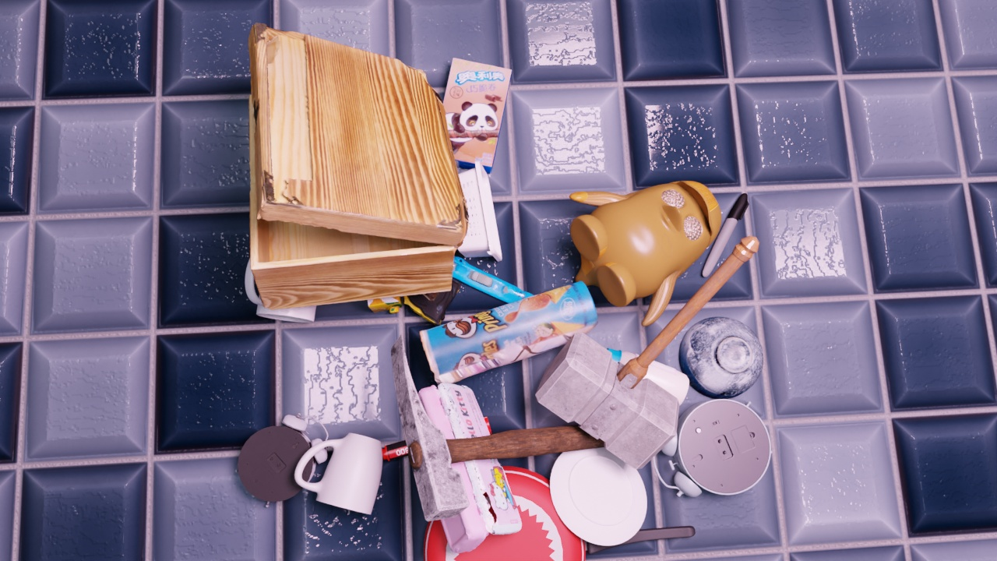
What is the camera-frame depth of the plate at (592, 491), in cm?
92.1
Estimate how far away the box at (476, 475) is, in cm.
89.1
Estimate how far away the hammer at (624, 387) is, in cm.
84.8
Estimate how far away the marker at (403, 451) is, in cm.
94.7
